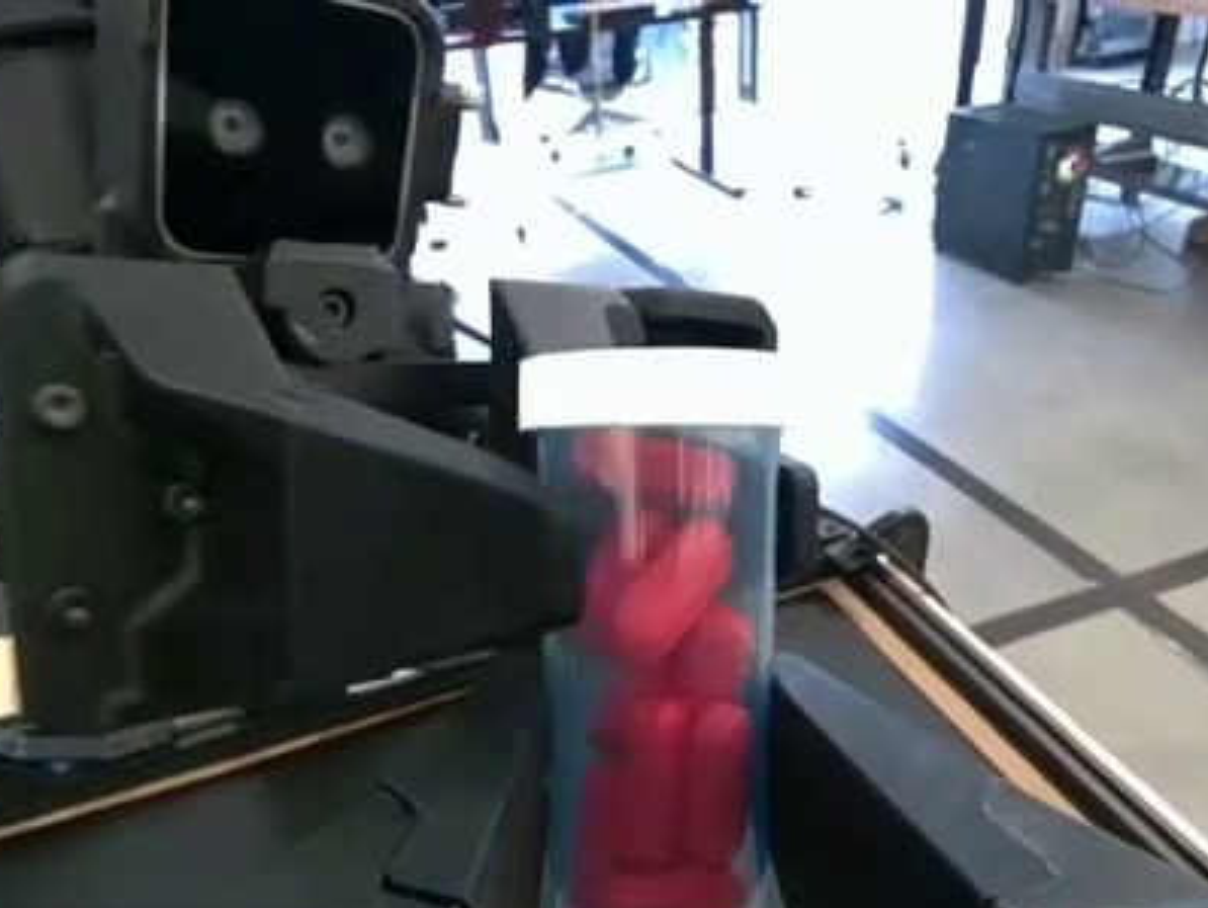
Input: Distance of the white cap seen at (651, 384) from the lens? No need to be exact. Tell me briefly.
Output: The distance between the lens and the white cap seen at (651, 384) is 9cm.
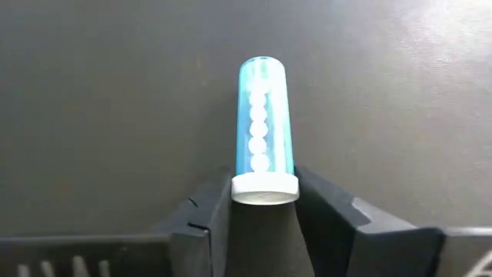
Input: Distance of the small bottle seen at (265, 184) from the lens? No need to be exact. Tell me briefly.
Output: The distance between the lens and the small bottle seen at (265, 184) is 9cm.
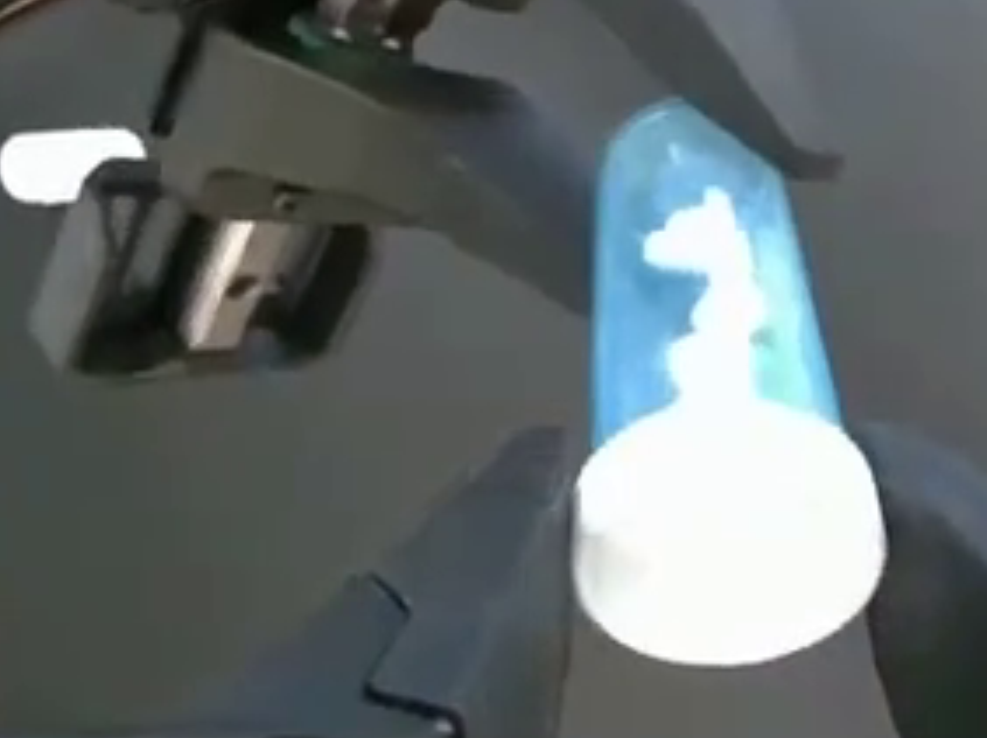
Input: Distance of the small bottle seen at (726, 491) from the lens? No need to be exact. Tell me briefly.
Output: The distance between the lens and the small bottle seen at (726, 491) is 9cm.
